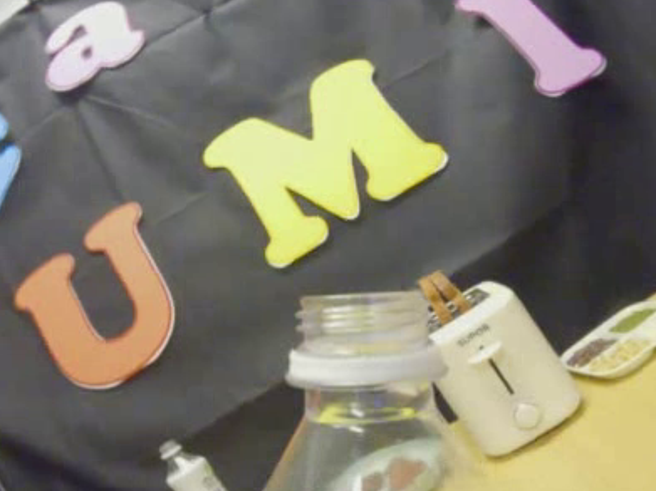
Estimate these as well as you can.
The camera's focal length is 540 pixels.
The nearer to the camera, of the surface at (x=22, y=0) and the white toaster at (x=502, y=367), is the white toaster at (x=502, y=367).
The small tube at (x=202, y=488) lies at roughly 24.0 in from the camera.
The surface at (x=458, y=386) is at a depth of 21.1 in.
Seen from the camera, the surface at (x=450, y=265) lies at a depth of 33.5 in.
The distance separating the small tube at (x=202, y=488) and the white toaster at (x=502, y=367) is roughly 16.3 in.
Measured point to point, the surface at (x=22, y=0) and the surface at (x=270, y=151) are 35.7 in apart.
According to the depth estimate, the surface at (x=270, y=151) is 37.0 in from the camera.
